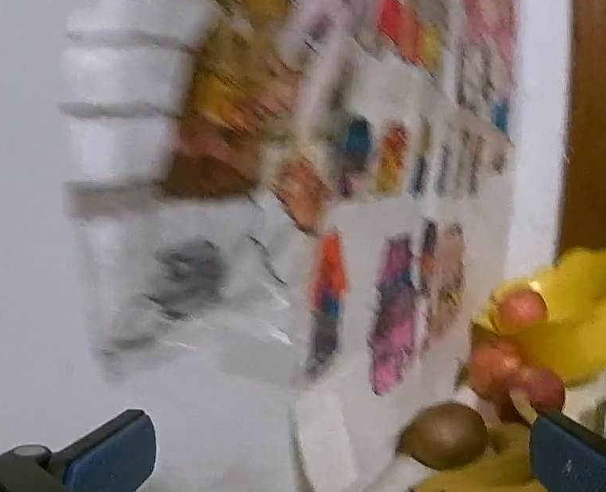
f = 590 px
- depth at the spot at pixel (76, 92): 16.3 cm.
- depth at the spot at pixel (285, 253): 28.2 cm.
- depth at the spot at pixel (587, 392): 59.5 cm.
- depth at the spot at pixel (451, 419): 43.5 cm.
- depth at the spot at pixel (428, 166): 42.5 cm.
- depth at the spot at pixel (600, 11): 69.4 cm.
